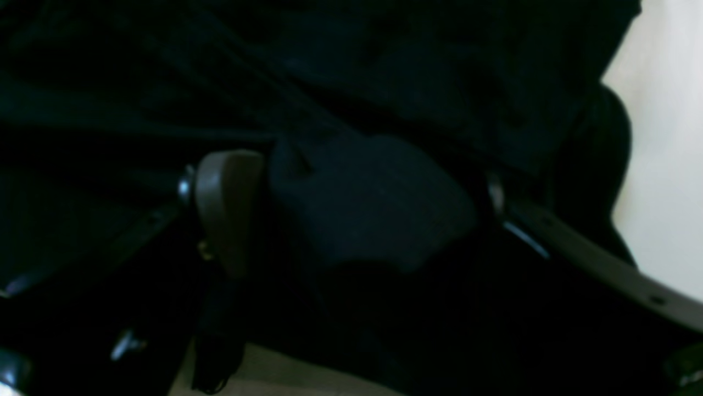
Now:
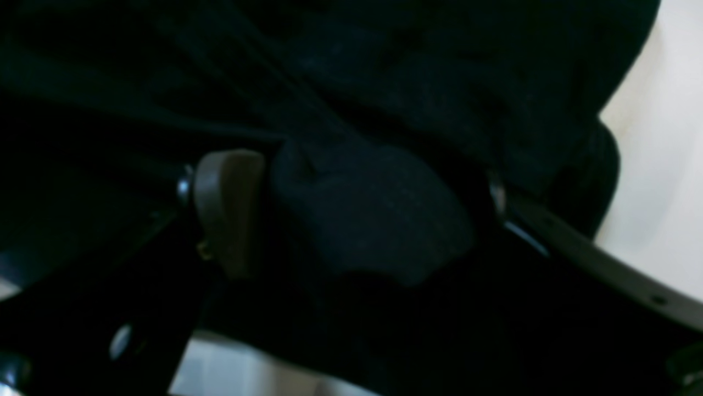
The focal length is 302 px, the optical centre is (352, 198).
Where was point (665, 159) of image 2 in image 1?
[669, 62]
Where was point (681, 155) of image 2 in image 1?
[686, 56]
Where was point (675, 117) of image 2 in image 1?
[674, 17]
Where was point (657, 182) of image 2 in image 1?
[662, 87]
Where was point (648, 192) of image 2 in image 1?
[653, 99]
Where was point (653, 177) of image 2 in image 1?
[657, 82]
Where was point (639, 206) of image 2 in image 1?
[645, 114]
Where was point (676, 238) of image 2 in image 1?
[691, 146]
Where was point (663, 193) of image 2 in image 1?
[670, 98]
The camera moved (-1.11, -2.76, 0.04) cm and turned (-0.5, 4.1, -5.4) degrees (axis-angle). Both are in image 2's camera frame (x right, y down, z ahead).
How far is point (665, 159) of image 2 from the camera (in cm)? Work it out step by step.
In image 1: (669, 62)
Lens distortion: too large to triangulate
Depth by eye ≈ 12.8 cm
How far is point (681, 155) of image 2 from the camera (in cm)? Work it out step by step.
In image 1: (686, 56)
Lens distortion: too large to triangulate
Depth by eye ≈ 12.9 cm
